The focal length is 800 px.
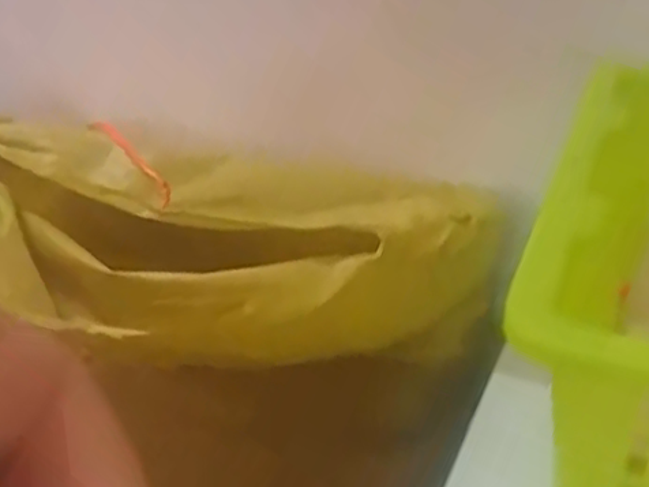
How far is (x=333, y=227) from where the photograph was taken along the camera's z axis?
1.848 ft

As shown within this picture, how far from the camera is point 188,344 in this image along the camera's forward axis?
523 millimetres

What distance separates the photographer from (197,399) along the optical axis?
0.660m

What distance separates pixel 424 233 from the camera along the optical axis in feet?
1.690

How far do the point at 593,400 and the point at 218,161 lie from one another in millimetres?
398

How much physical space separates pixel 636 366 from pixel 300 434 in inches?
15.20

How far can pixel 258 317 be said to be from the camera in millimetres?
519

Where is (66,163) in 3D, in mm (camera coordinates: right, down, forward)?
(-209, -65, 642)

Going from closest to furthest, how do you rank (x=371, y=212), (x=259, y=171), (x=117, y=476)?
(x=117, y=476) → (x=371, y=212) → (x=259, y=171)

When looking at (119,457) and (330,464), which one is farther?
(330,464)

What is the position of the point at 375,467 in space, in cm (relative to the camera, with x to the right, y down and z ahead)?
(3.9, 17.2, 61.8)

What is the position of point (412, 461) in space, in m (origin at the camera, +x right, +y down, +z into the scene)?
(0.066, 0.165, 0.608)

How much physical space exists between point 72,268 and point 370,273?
23.5cm

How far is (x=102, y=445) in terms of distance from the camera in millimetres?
340

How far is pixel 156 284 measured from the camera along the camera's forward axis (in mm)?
570

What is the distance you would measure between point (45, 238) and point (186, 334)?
0.581 ft

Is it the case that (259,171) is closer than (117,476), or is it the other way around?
(117,476)

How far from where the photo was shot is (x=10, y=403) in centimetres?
33.4

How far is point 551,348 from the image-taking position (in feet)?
0.991

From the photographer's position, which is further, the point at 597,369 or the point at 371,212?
the point at 371,212

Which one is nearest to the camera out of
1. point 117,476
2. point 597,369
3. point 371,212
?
point 597,369

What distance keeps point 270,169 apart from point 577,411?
36.1 centimetres

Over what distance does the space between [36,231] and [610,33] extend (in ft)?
1.505
